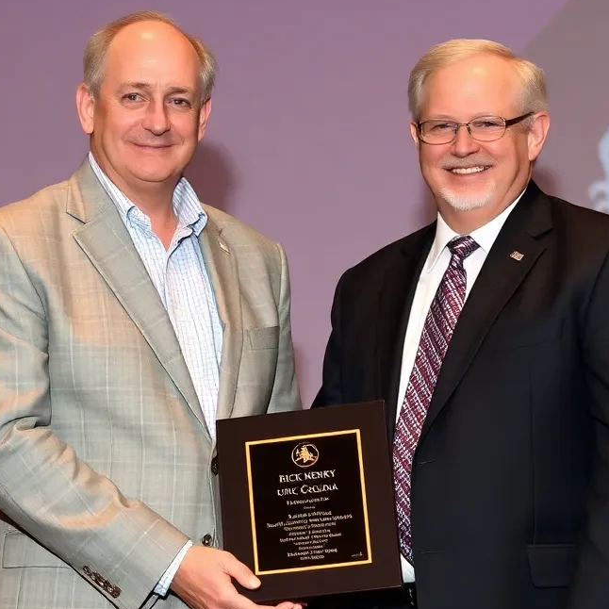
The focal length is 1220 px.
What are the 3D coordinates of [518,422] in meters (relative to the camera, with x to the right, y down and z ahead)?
(0.39, 0.21, 2.19)

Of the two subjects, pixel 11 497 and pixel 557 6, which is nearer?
pixel 11 497

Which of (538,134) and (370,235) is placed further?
(370,235)

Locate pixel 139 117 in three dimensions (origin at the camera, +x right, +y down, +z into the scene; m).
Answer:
(-0.33, -0.37, 2.43)

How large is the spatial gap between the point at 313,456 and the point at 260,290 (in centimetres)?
50

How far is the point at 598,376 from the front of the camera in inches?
84.7

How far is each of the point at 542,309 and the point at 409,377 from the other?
292 mm

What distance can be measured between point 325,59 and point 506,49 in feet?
5.34

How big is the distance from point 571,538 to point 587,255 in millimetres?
514

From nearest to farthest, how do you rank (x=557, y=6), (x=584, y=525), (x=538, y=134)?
1. (x=584, y=525)
2. (x=538, y=134)
3. (x=557, y=6)

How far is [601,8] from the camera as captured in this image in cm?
395

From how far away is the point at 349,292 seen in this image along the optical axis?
8.69 ft

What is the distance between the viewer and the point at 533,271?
2289 millimetres

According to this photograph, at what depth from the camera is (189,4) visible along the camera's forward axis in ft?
13.6

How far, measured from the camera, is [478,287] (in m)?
2.30

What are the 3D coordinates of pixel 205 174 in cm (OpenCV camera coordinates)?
(-33, -43, 407)

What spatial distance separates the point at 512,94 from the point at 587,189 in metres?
1.53

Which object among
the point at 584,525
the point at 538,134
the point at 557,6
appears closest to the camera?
the point at 584,525

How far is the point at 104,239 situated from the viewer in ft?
7.72

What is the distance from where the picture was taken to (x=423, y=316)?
244 centimetres

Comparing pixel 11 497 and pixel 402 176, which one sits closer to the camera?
pixel 11 497

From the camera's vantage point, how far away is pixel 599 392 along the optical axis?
2.16 meters

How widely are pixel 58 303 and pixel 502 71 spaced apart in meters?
0.98
